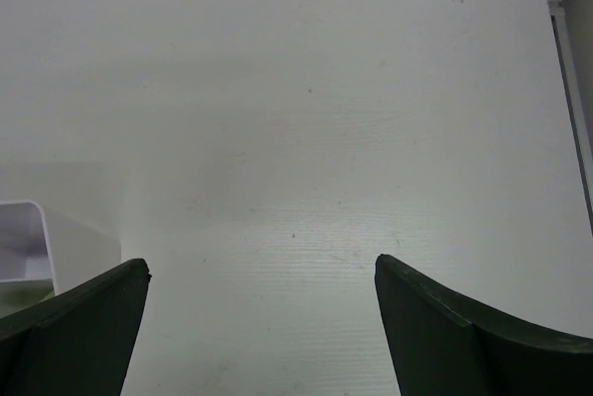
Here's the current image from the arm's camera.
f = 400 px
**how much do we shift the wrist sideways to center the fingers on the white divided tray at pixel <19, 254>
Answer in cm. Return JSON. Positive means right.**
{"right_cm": -23.2}

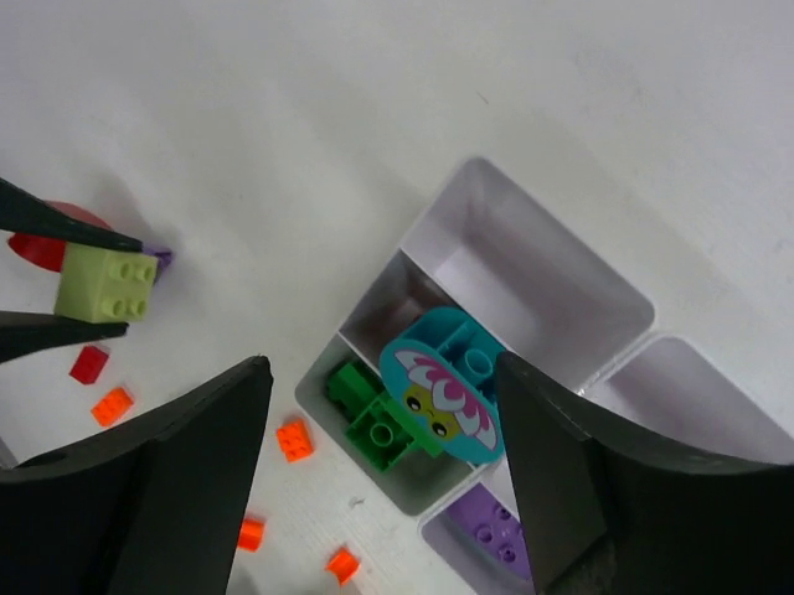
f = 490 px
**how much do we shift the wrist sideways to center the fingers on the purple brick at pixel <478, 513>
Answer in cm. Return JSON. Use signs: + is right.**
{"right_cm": 4.9}

